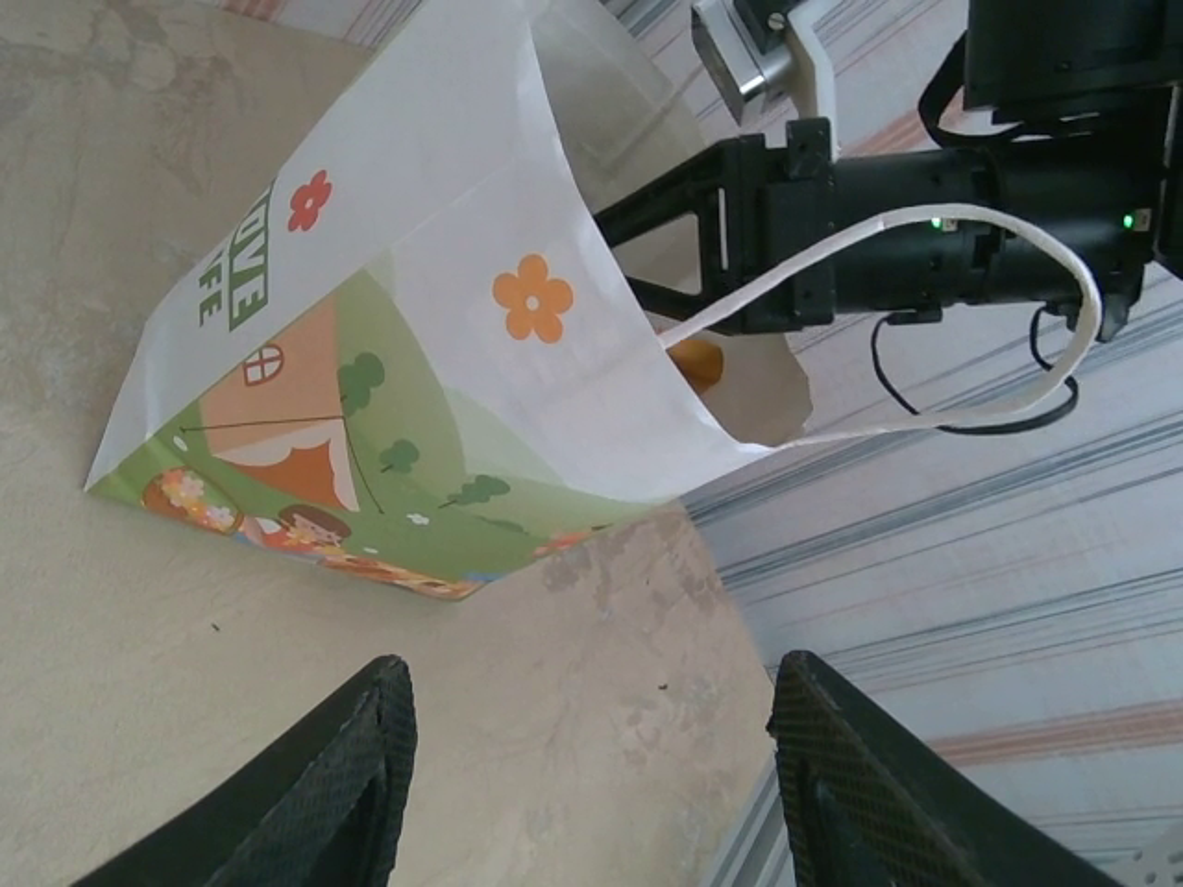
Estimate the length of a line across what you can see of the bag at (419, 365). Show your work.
Actual size ≈ 19.8 cm
Edges: (310, 131), (515, 568)
Apparent size = √((515 − 310)² + (568 − 131)²) = 483 px
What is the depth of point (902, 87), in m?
0.57
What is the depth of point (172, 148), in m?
0.42
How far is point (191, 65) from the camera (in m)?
0.46
